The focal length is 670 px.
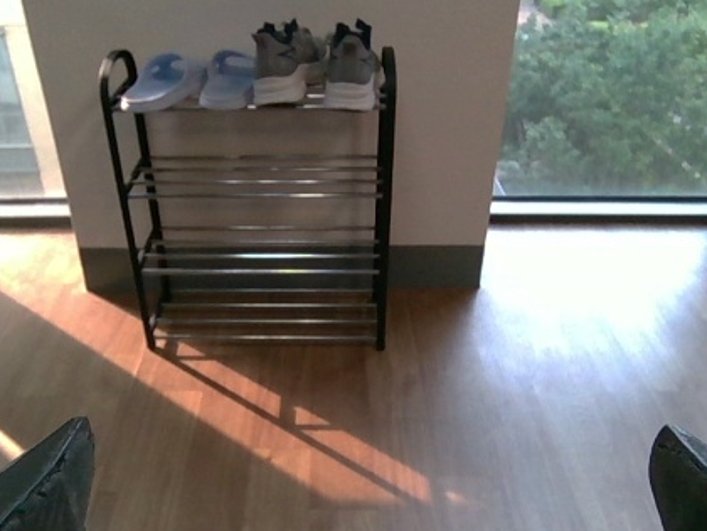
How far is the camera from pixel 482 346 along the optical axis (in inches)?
52.81

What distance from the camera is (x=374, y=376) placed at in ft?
4.093

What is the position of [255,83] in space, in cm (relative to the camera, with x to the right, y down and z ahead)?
(-17.2, -31.5, 116.8)

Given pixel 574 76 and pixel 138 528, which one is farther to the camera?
pixel 574 76

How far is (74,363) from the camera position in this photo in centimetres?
125.2

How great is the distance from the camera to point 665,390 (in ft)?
4.117

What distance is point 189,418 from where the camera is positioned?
1.139m

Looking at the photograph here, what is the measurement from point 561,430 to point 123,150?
3.281ft

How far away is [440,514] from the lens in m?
0.998

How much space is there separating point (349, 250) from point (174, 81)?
0.526 meters

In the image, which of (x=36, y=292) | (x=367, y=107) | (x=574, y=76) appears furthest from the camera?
(x=574, y=76)

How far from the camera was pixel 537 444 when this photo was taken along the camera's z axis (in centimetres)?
112.3

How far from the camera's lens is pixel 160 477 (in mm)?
1028

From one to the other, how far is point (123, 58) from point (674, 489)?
1.290 m

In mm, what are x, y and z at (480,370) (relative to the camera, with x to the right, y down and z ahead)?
(240, 199, 1281)

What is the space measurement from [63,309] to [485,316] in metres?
0.901

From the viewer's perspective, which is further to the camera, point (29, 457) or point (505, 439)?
point (505, 439)

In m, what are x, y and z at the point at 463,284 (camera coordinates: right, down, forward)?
(0.248, 0.043, 1.538)

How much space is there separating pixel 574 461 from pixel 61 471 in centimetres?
112.8

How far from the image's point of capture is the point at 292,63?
1.137m

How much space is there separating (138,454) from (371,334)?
20.30 inches

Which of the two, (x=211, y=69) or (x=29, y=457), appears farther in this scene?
(x=211, y=69)

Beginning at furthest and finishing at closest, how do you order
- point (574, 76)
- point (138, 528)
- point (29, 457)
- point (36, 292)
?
1. point (574, 76)
2. point (36, 292)
3. point (138, 528)
4. point (29, 457)
